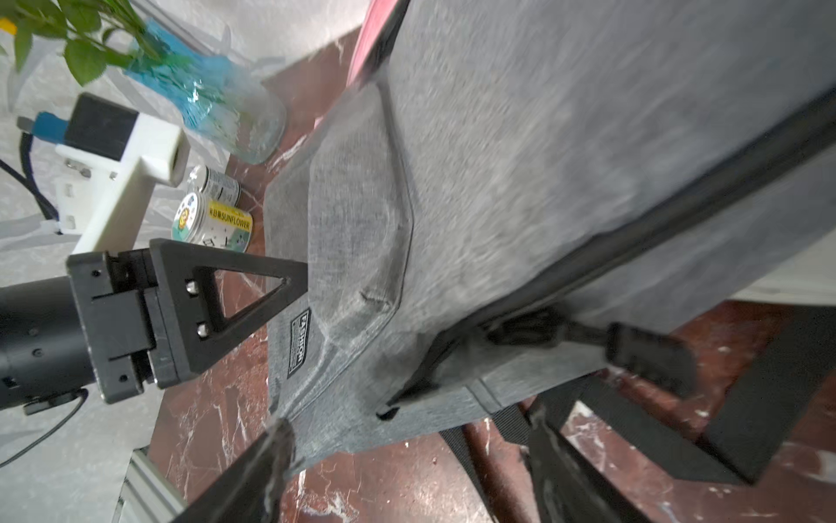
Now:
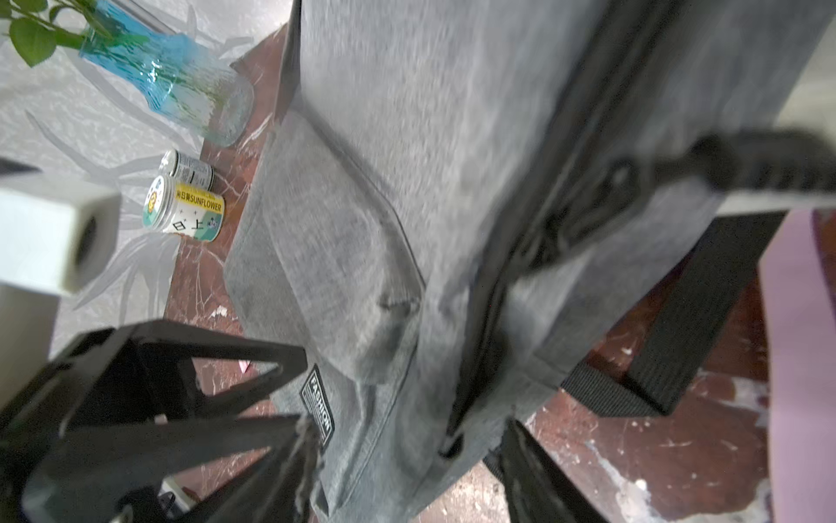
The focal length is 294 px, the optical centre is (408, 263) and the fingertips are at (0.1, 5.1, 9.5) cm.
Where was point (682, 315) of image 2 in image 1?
[766, 382]
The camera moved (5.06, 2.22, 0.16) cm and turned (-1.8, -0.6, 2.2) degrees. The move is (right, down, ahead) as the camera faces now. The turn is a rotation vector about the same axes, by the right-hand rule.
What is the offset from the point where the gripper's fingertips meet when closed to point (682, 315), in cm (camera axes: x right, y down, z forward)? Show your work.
In image 1: (766, 382)
Lens distortion: small
Corrected for the turn = (766, 382) rotated by (1.8, 0.6, -2.2) degrees = (774, 359)
Disparity in x = 774 - 682 = 92 px
Pixels from centre = 774 - 408 = 366 px
Depth = (focal length * move right - pixels from centre * move ahead) / disparity = (294 * 5.06 - 366 * 0.16) / 92 = (1487.64 - 58.56) / 92 = 1429.08 / 92 = 15.5 cm
Right of the camera ≈ 14.5 cm
Down from the camera ≈ 2.6 cm
Offset = (right, down, depth) - fingertips = (14.5, 2.6, 15.5) - (0.1, 5.1, 9.5) = (14.4, -2.5, 6.0) cm
Would closing now pinch that exact spot? no
